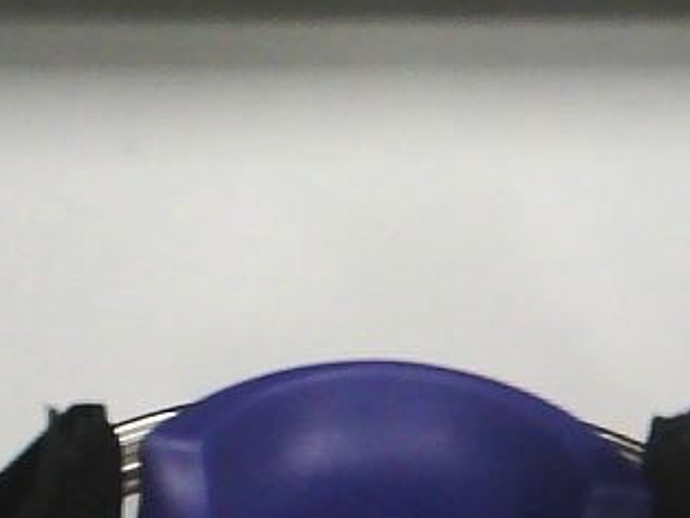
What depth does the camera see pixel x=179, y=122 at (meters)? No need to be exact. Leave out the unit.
0.39
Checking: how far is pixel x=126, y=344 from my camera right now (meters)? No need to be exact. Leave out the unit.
0.43
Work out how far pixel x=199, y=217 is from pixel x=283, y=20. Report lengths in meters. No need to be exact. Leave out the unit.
0.08
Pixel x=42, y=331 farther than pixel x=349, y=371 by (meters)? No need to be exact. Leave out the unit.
0.29
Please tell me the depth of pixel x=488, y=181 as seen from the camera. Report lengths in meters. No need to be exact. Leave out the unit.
0.43
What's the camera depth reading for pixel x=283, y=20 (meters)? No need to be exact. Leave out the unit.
0.38
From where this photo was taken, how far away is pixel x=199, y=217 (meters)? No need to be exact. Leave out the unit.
0.41
